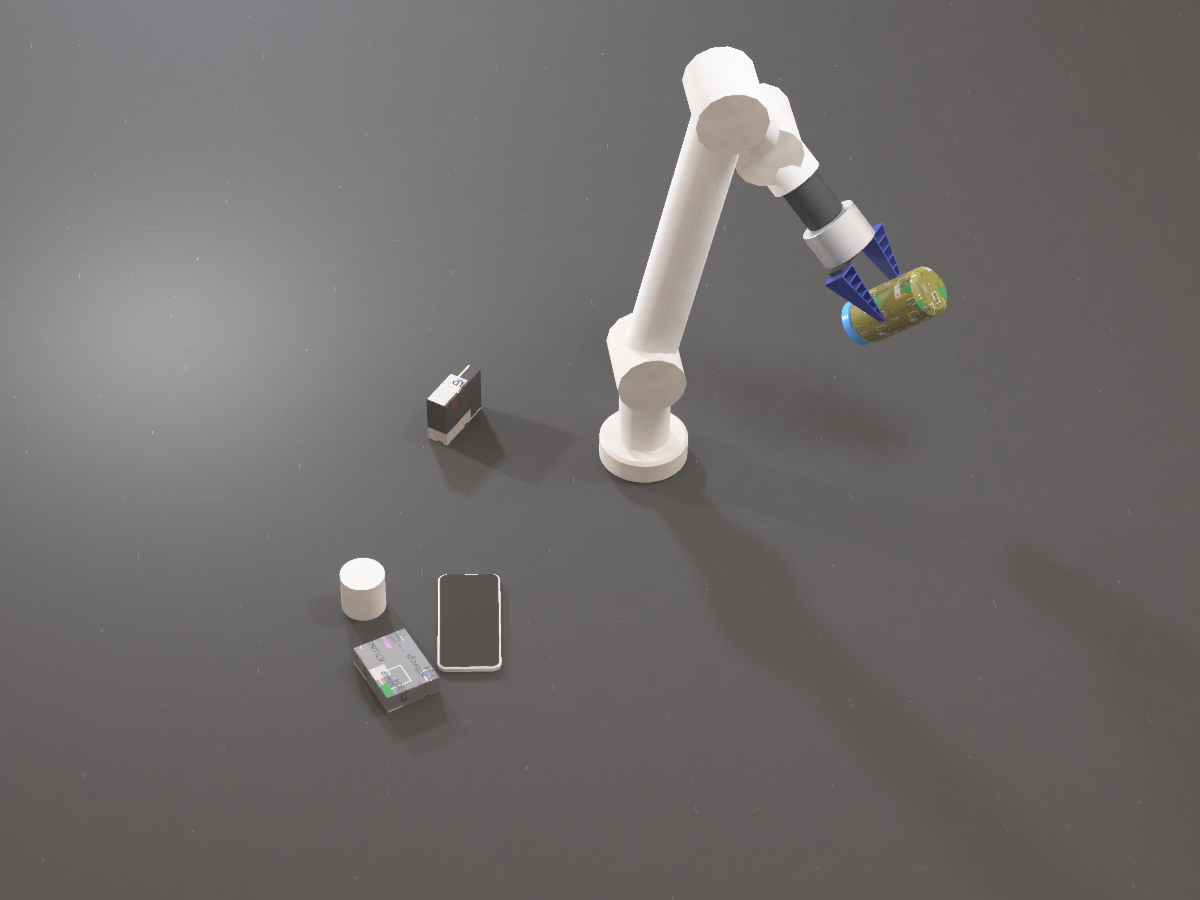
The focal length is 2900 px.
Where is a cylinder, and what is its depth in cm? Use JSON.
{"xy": [363, 589], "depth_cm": 341.7}
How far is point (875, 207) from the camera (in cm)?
404.0
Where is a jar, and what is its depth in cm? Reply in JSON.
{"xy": [897, 306], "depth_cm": 351.5}
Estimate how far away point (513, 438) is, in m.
3.687
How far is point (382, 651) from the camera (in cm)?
338.1
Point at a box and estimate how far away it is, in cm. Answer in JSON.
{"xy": [454, 403], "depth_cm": 364.8}
